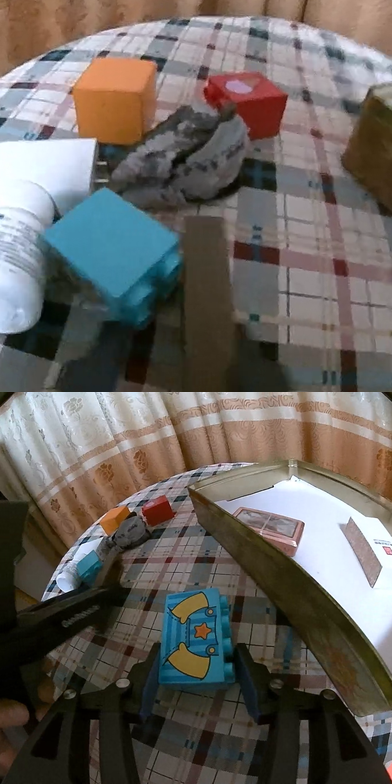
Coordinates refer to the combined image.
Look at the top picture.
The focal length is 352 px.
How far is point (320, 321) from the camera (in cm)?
13.6
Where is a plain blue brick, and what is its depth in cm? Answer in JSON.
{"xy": [115, 255], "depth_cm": 11.4}
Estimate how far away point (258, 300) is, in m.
0.14
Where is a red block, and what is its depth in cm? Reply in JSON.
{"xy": [246, 99], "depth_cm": 17.8}
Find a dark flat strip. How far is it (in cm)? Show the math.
Location: (207, 311)
Edge pixels: (183, 355), (235, 355)
Span in the image = 235 - 183 = 52 px
Physical span ≈ 1.5 cm
Distance = focal length × physical span / span in the image = 352 × 1.5 / 52 = 10.2 cm
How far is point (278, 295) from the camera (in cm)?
14.3
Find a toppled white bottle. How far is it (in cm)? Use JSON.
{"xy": [0, 272], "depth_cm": 10.2}
